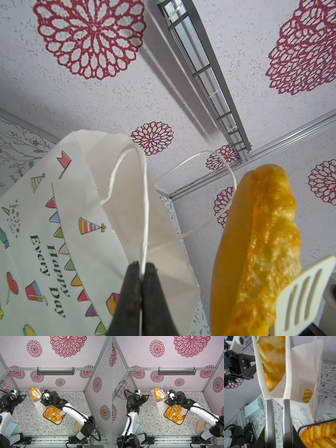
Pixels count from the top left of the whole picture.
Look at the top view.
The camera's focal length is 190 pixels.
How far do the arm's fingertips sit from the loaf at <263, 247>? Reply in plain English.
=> 3 in.
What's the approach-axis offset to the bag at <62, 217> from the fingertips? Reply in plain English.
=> Something like 3 in.
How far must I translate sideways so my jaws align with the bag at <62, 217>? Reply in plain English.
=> That's 3 in left.
